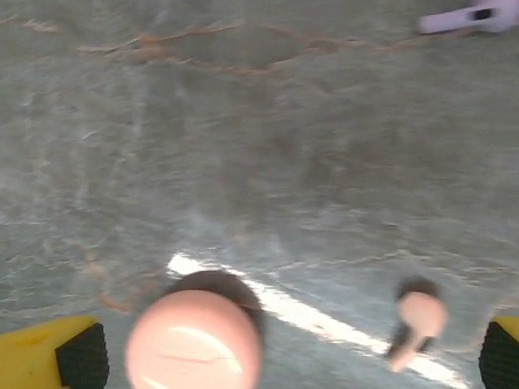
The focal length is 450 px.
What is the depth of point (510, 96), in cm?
15.8
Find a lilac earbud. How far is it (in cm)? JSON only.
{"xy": [478, 10], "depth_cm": 14.4}
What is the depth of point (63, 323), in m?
0.08
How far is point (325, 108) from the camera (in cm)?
16.3
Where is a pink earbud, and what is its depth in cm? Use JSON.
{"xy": [416, 323], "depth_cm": 15.9}
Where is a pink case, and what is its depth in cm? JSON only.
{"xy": [194, 357], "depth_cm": 15.6}
